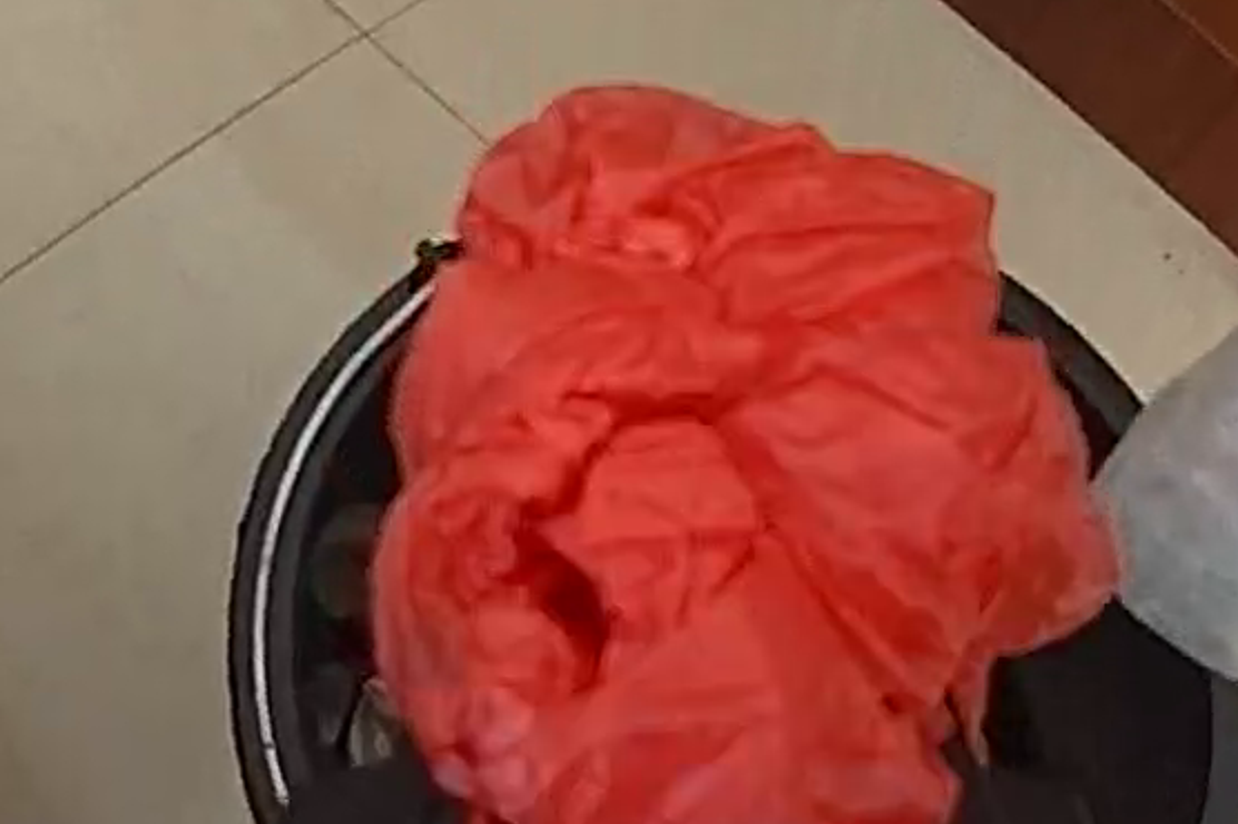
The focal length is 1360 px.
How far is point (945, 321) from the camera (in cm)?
11.5
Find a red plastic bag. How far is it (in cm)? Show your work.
Location: (742, 488)
Endpoints: (378, 554), (941, 752)
Span in pixels = sqrt((941 - 378)**2 + (752 - 554)**2) = 597 px
Real span ~ 4.3 cm
Depth = focal length * real span / span in pixels = 1360 * 4.3 / 597 = 9.8 cm
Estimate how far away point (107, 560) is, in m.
0.50
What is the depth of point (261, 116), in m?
0.62
